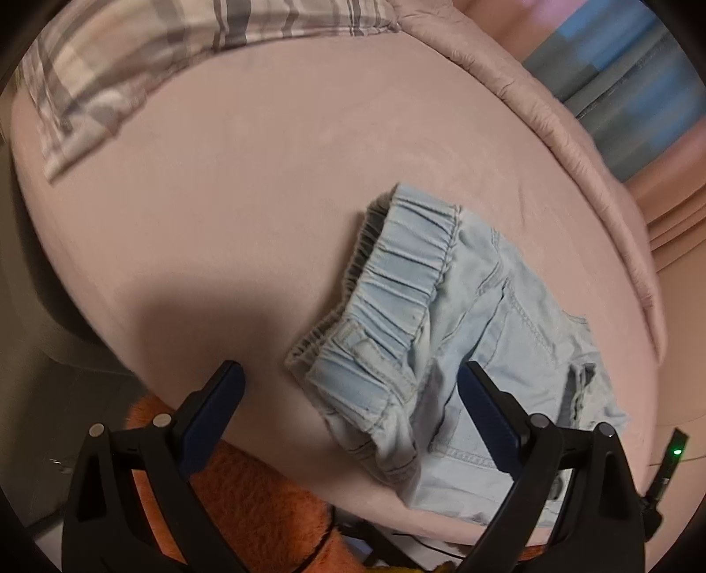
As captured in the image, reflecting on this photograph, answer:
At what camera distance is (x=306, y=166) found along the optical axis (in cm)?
15.7

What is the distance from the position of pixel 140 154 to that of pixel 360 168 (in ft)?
0.497

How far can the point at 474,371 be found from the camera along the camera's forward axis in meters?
0.098

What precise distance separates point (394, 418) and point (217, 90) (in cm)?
25.7

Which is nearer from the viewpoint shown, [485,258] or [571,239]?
[485,258]

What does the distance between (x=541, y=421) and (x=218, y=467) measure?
0.130 meters

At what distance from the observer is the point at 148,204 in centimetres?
11.0

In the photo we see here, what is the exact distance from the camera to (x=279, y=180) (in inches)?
5.75

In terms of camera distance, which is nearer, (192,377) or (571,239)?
(192,377)

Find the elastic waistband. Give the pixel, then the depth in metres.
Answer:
[397, 281], 0.098 metres

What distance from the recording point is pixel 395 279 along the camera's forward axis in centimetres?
9.8

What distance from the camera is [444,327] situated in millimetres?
108

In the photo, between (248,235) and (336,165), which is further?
(336,165)

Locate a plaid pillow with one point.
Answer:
[131,52]

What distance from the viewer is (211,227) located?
121 millimetres

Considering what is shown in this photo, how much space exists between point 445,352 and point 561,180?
51.8 centimetres

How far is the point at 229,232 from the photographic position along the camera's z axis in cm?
12.4

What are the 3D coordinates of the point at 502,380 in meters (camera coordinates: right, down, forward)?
(0.088, 0.054, 0.138)

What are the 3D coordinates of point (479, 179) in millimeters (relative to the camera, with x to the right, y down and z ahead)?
(126, -110, 236)
